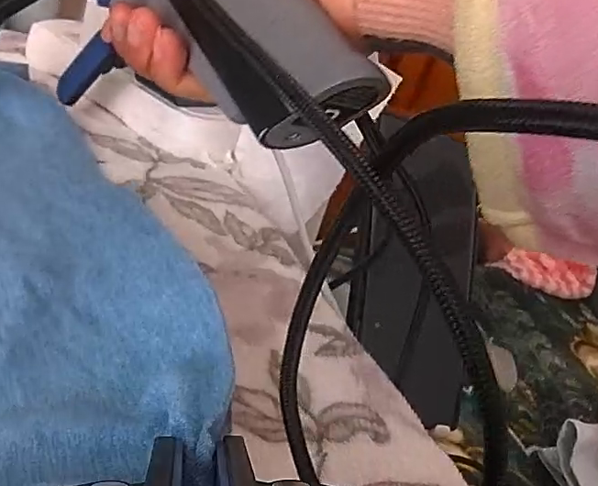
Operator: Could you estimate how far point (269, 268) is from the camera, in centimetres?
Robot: 29.2
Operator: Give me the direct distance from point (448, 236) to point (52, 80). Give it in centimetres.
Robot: 27.0
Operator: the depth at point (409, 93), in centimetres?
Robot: 49.7
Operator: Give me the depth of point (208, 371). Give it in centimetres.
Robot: 18.7
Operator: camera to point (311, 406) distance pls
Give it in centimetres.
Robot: 22.0
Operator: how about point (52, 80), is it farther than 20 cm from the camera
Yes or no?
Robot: yes
